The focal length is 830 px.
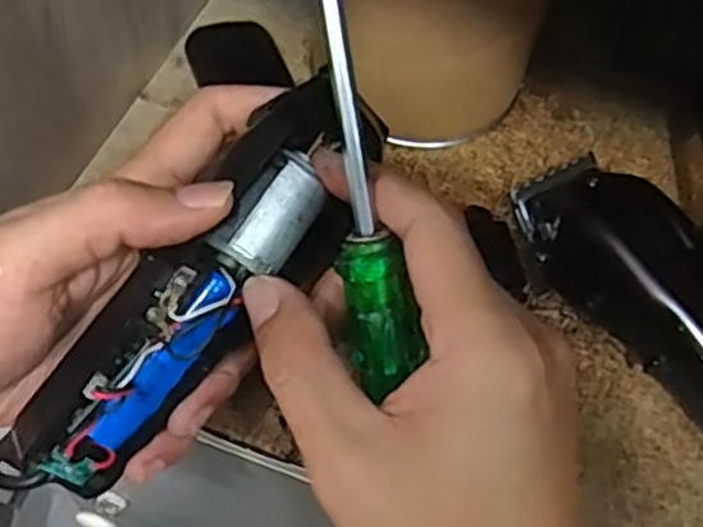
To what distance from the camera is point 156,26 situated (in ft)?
1.243

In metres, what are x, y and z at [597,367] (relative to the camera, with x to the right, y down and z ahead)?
(0.097, 0.041, 0.328)

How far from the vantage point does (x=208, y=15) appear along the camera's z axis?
41.8 centimetres

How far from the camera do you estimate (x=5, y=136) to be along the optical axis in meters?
0.299

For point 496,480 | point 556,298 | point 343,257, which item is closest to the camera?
point 496,480

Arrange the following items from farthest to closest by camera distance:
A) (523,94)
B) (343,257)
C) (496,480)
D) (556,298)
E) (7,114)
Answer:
(523,94), (556,298), (7,114), (343,257), (496,480)

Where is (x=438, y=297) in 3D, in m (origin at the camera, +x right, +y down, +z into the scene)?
(0.024, 0.009, 0.229)

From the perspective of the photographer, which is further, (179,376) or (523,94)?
(523,94)

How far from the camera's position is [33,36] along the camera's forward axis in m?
0.292

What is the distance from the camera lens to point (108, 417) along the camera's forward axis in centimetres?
26.5

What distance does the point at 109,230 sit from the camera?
0.231 m

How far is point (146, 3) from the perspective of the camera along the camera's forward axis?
36.1 centimetres

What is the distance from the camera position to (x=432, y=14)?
320 millimetres

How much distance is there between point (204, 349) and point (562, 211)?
0.152 meters

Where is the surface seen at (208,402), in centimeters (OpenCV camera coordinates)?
(-4.8, 4.6, 27.4)

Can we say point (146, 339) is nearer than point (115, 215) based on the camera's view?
No

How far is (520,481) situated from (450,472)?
1.9cm

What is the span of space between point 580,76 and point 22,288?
29.1 centimetres

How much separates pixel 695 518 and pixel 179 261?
203mm

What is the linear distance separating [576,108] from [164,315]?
23.9 centimetres

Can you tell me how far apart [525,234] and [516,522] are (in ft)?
0.510

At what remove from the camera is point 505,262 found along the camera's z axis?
0.333 metres

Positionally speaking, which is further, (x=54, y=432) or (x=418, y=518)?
(x=54, y=432)
